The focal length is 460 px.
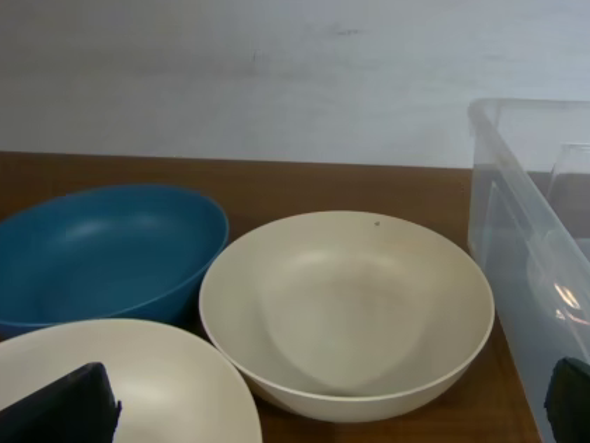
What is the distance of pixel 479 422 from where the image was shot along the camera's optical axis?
26.8 cm

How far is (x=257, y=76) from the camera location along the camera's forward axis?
1.921 feet

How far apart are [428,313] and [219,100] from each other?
40.6 cm

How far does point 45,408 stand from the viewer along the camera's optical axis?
7.7cm

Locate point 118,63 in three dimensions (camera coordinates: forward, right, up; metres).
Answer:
(0.606, -0.225, 0.202)

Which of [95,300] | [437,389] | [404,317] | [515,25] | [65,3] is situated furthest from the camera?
[65,3]

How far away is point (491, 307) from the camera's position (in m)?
0.281

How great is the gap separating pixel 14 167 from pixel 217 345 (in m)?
0.531

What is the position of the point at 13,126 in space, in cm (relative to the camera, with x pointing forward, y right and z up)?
(67.5, -39.4, 13.3)

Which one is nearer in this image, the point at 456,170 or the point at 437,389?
the point at 437,389

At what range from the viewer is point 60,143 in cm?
67.7

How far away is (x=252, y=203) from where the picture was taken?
532 millimetres

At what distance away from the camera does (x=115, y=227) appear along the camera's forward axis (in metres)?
0.466

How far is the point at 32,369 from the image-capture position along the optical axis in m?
0.275

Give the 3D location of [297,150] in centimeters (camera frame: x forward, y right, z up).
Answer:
(62.6, 0.5, 9.7)

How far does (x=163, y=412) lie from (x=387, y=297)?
0.188m

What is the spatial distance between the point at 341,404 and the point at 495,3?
482 mm

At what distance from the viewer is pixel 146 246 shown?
450mm

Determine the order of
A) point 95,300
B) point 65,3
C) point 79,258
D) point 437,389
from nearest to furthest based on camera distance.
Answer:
point 437,389
point 95,300
point 79,258
point 65,3

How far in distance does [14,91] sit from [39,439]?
696 mm

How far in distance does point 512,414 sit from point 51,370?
0.280m

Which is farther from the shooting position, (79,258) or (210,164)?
(210,164)

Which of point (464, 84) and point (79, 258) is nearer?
point (79, 258)
